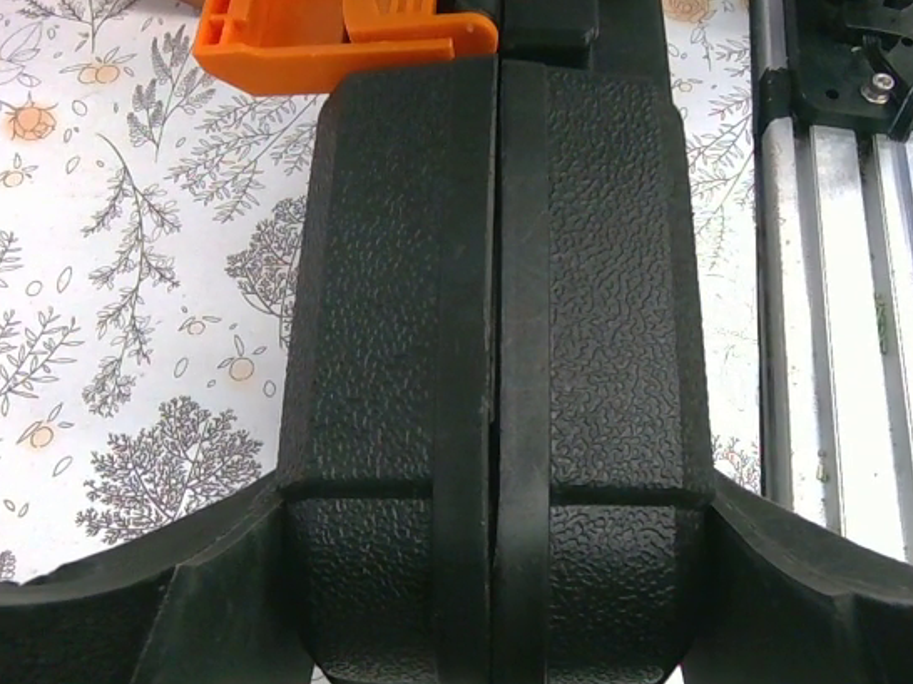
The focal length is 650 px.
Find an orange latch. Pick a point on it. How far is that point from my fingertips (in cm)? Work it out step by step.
Where the fingertips would meet: at (497, 451), depth ≈ 14.9 cm
Orange latch: at (288, 25), depth ≈ 12.6 cm
Ahead = object depth - fingertip depth = 12.6 - 14.9 = -2.3 cm
Right of the fingertips ≈ -4.0 cm
Down from the fingertips ≈ -8.6 cm
Distance = √(ahead² + right² + down²) = √((-2.3)² + (-4.0)² + (-8.6)²) = 9.8 cm
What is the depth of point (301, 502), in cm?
9.4
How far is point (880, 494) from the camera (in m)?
0.239
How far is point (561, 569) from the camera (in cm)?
9.0
